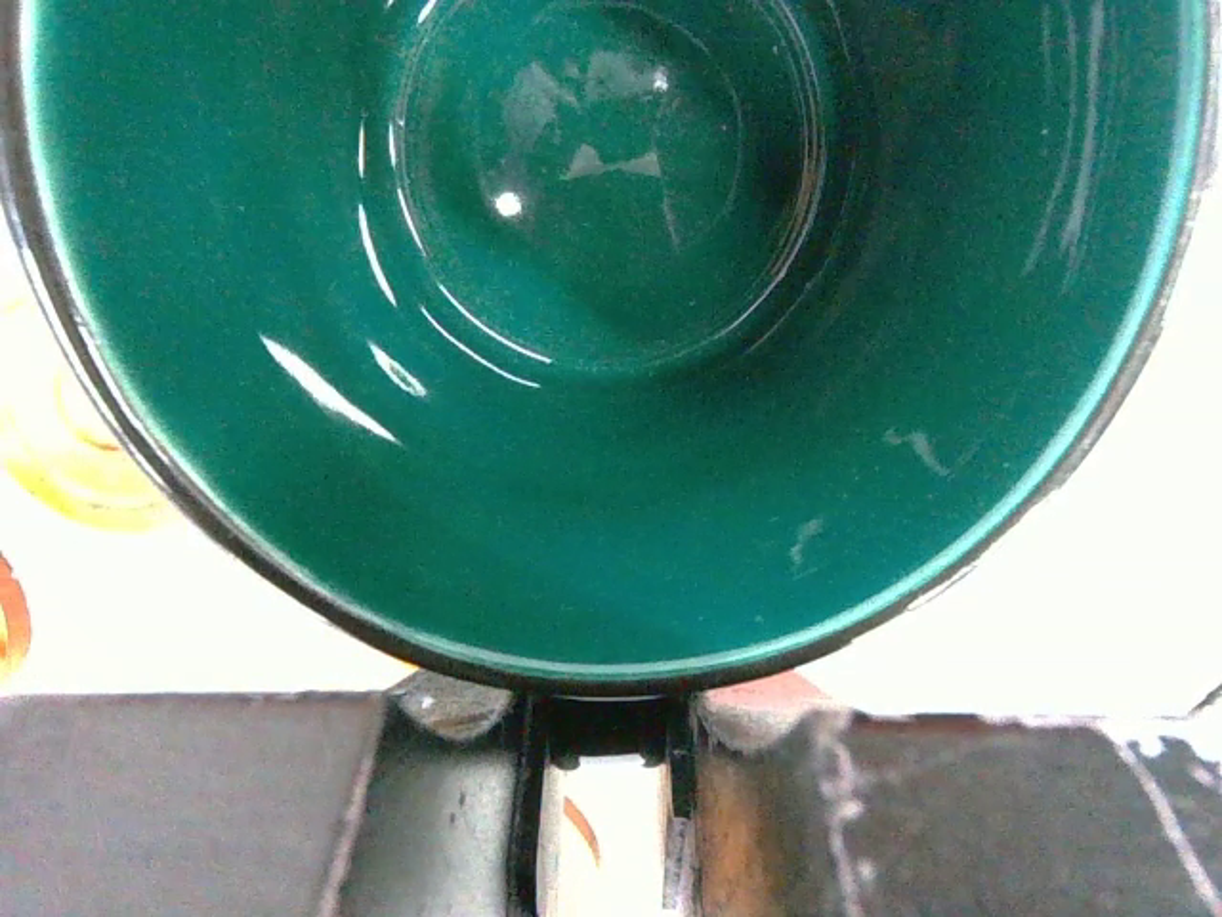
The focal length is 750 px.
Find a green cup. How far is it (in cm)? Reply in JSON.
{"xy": [613, 344], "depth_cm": 15.0}
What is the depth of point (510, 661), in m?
0.082
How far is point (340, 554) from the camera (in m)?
0.082
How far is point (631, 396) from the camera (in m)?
0.140
